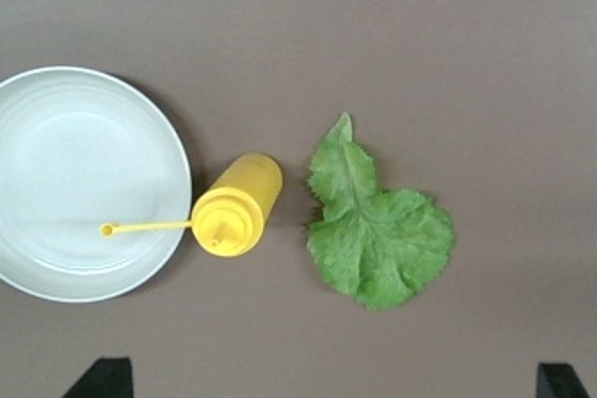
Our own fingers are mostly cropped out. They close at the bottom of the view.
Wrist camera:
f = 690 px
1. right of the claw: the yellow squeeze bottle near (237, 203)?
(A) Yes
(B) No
B
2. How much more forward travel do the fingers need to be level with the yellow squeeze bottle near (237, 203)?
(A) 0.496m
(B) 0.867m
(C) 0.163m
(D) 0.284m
D
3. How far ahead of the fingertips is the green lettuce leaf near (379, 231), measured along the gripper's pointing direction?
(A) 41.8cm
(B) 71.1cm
A
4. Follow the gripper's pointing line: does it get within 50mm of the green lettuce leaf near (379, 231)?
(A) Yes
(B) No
B
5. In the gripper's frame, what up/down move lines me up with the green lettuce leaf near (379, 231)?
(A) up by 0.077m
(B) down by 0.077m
B
